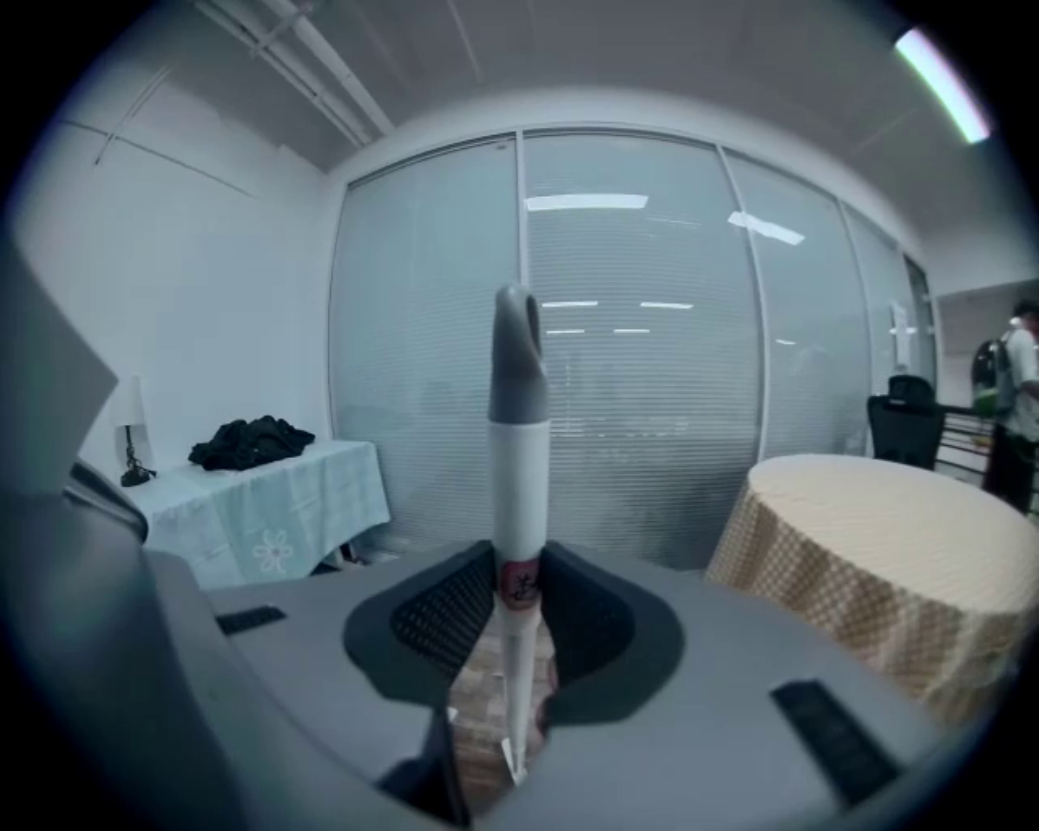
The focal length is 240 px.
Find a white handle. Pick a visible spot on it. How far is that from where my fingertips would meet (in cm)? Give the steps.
Where the fingertips would meet: at (506, 536), depth: about 10.7 cm
White handle: at (517, 471), depth: about 8.6 cm
Ahead = object depth - fingertip depth = 8.6 - 10.7 = -2.1 cm
Right of the fingertips: about 0.5 cm
Down from the fingertips: about -3.5 cm
Total distance = sqrt(ahead^2 + right^2 + down^2) = sqrt((-2.1)^2 + 0.5^2 + (-3.5)^2) = 4.1 cm
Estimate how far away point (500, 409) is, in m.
0.082
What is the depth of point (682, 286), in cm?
84.3
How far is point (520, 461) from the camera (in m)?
0.085
